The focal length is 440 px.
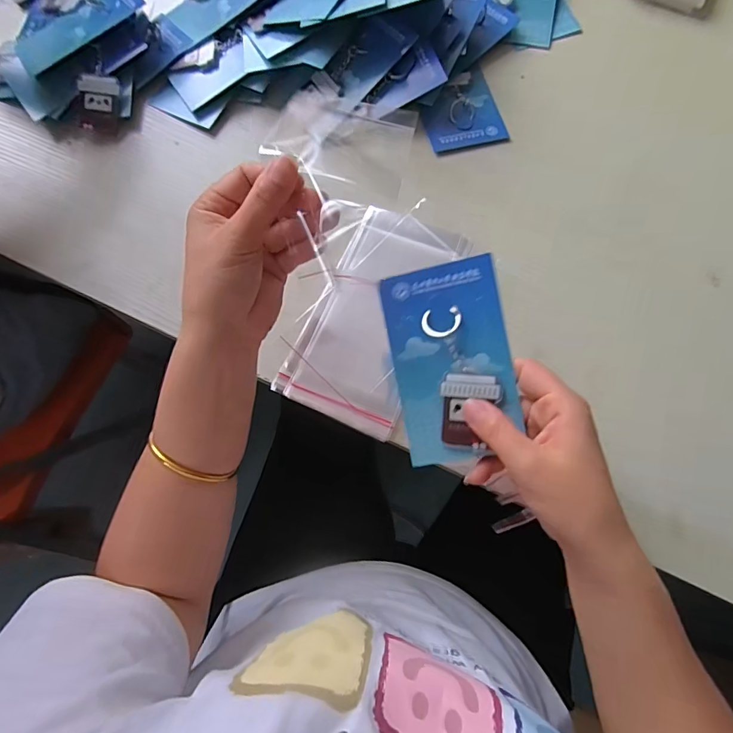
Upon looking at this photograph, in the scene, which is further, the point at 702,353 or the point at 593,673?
the point at 702,353

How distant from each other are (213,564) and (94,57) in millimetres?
496

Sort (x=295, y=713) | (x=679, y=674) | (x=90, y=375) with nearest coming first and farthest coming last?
1. (x=295, y=713)
2. (x=679, y=674)
3. (x=90, y=375)

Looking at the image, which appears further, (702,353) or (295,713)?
(702,353)

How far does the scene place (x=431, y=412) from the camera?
0.31 meters

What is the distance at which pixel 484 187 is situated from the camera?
0.44m

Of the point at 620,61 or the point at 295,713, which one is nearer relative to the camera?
the point at 295,713

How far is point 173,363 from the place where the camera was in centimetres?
28.4

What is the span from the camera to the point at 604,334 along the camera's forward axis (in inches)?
16.09

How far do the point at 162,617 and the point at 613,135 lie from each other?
58.1 cm

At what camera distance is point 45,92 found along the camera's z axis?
45.0 cm

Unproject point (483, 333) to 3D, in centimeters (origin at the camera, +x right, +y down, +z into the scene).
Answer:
(7.9, -2.2, 29.9)

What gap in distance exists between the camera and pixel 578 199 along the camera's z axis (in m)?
0.44

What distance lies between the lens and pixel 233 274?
26.5 centimetres

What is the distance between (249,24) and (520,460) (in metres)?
0.49

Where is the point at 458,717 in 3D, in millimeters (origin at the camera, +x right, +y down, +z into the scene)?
(45, 171, 216)

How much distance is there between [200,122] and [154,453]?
1.148 ft

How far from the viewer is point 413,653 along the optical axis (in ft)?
0.81

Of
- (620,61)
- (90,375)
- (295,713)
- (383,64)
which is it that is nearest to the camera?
(295,713)

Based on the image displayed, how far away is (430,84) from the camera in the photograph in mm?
437

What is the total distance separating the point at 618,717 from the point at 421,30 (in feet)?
1.94

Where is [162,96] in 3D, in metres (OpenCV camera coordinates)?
(-0.214, -0.282, 0.465)

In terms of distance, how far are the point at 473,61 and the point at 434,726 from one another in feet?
1.87
